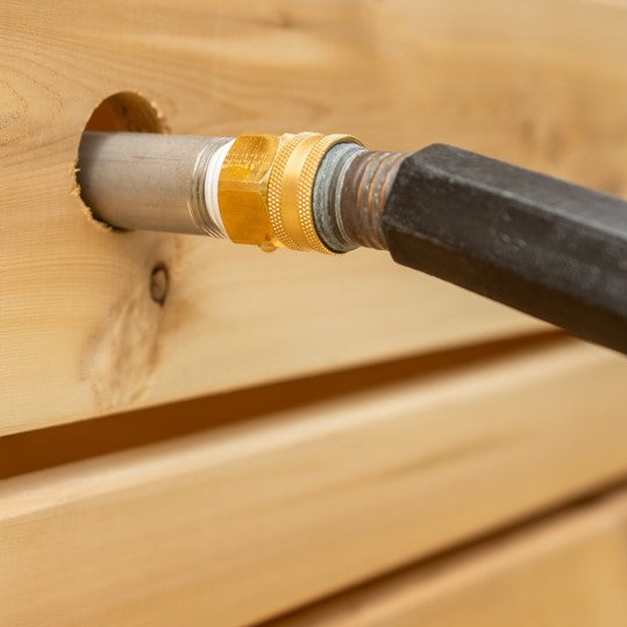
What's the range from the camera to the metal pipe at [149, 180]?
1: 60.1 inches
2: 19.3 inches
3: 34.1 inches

2: 19.3 inches

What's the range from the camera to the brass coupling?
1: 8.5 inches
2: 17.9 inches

2: 17.9 inches

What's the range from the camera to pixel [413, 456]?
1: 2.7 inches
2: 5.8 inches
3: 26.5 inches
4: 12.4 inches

3: 26.5 inches

